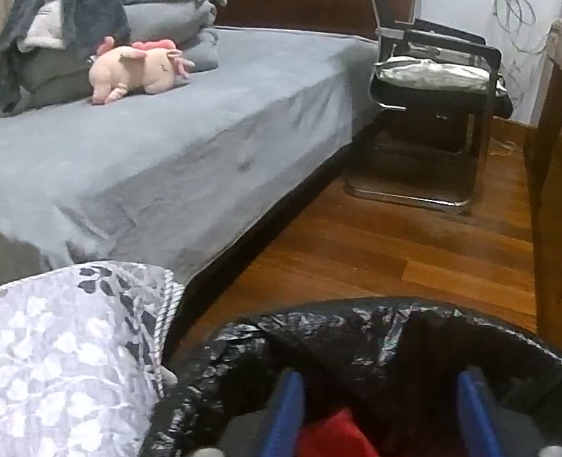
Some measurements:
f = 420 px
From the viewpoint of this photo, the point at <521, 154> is 199.0cm away.
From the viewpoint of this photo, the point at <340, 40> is 186.3cm away.
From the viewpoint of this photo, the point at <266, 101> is 110.7cm away.
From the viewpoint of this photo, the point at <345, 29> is 211.9cm away.
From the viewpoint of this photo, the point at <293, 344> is 27.3cm away.
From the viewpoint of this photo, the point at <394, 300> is 31.4cm away.
